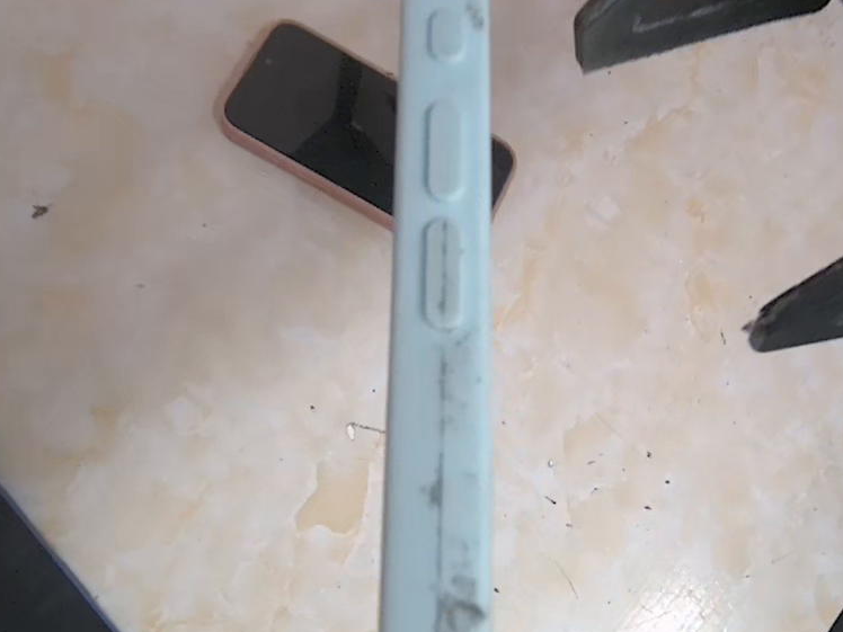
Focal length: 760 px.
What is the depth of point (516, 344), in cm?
39.3
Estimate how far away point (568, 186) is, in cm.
42.5
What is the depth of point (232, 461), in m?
0.351
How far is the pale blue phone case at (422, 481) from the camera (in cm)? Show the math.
Actual span ≈ 1.0 cm
Edges: (385, 481), (491, 481)
Apparent span = 491 - 385 = 106 px
Distance = focal length * actual span / apparent span = 760 * 1.0 / 106 = 7.2 cm
